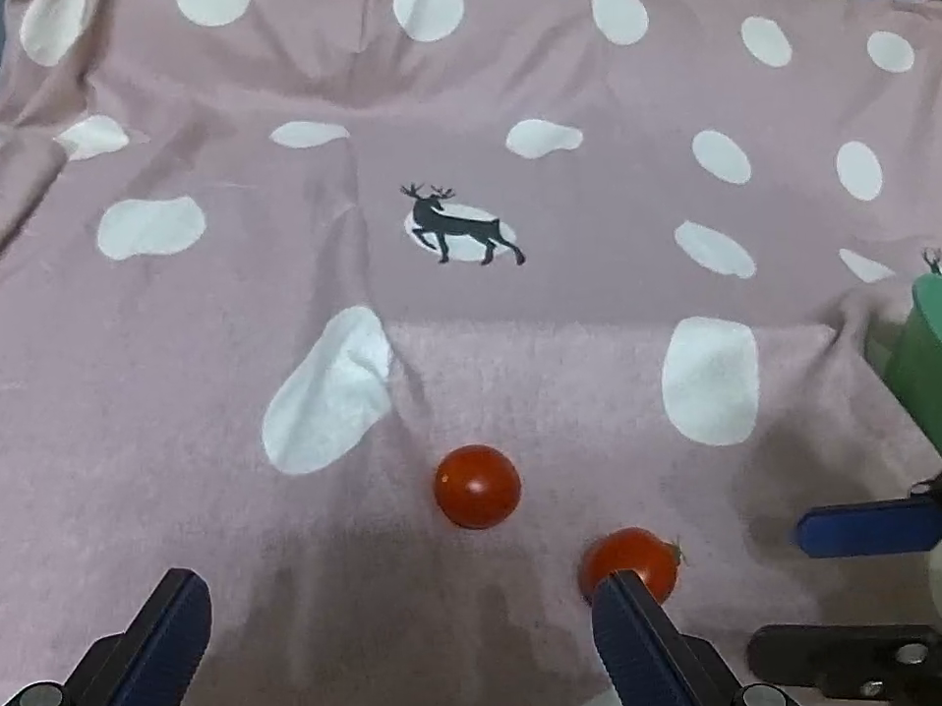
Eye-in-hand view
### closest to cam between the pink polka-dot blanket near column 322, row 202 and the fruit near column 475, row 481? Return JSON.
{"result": "fruit"}

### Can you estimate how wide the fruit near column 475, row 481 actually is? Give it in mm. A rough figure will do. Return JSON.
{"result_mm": 29}

